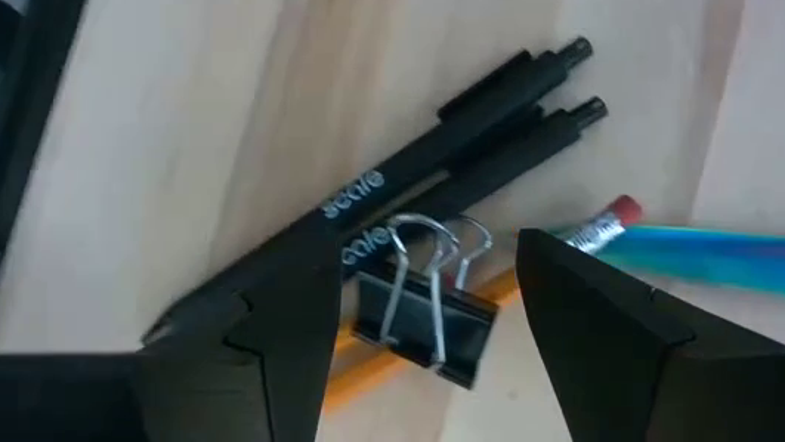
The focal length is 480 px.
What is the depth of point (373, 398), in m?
0.128
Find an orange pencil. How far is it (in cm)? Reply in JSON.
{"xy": [606, 218], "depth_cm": 11.8}
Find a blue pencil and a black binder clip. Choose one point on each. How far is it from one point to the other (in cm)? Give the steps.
Blue pencil: pixel (751, 265), depth ≈ 11.5 cm
Black binder clip: pixel (426, 312), depth ≈ 11.3 cm
Gap in the image plane ≈ 8.0 cm
Depth gap = 11.5 − 11.3 = 0.2 cm
Straight-line distance = √(gap in the image plane² + depth gap²) = √(8.0² + 0.2²) = 8.0 cm
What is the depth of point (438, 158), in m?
0.123
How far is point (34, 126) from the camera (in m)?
0.148
